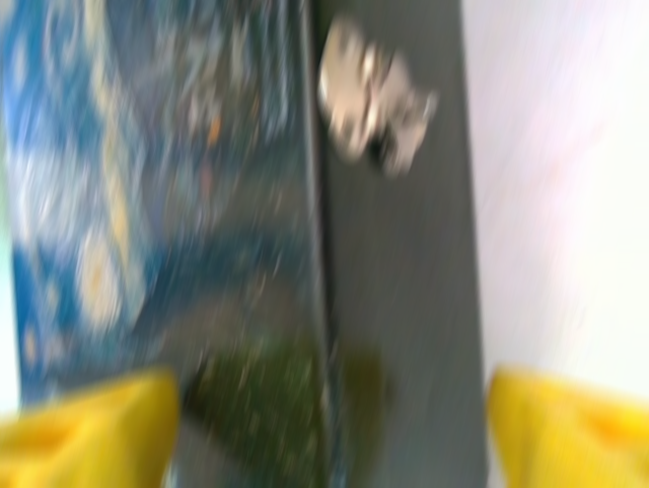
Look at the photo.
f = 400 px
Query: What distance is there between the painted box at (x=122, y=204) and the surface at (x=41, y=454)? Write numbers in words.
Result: Two inches
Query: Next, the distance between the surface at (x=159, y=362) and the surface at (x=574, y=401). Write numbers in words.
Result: Three inches
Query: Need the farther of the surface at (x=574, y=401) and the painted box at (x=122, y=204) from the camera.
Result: The painted box at (x=122, y=204)
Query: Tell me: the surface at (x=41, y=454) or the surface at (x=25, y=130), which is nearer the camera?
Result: The surface at (x=41, y=454)
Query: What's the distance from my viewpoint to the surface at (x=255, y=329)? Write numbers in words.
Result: Three inches
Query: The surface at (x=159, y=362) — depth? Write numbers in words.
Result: Four inches
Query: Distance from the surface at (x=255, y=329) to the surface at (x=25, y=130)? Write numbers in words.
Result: Five inches
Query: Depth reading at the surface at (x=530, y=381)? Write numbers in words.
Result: Three inches
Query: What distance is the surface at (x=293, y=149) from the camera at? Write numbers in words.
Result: Three inches
